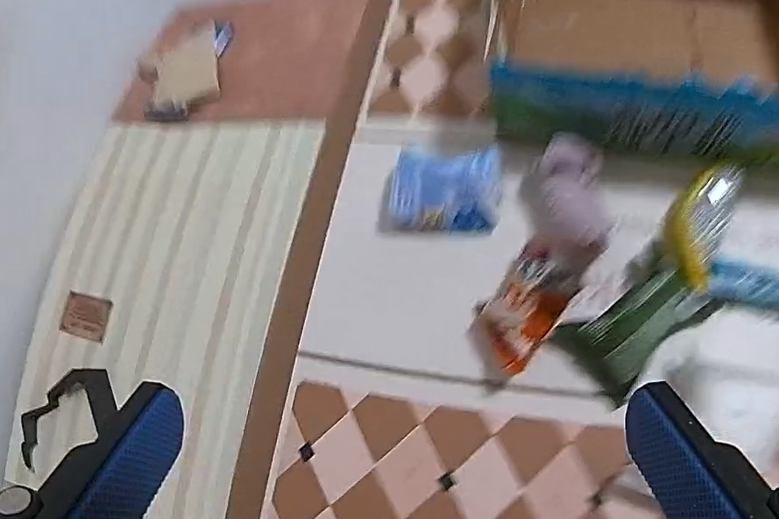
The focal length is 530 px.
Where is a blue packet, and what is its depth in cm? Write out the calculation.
Position in the image: (444, 190)
Edges: (384, 190), (501, 190)
Apparent size = 501 - 384 = 117 px
True size ~ 11.1 cm
Depth = focal length * true size / apparent size = 530 * 11.1 / 117 = 50.3 cm
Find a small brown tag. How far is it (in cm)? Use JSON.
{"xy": [88, 313], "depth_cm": 54.5}
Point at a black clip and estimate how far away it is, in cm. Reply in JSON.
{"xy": [88, 379], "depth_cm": 49.9}
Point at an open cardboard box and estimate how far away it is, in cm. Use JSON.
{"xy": [662, 24], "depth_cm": 55.0}
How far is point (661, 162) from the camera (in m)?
0.467
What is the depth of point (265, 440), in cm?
45.2
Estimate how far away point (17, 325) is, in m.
0.530
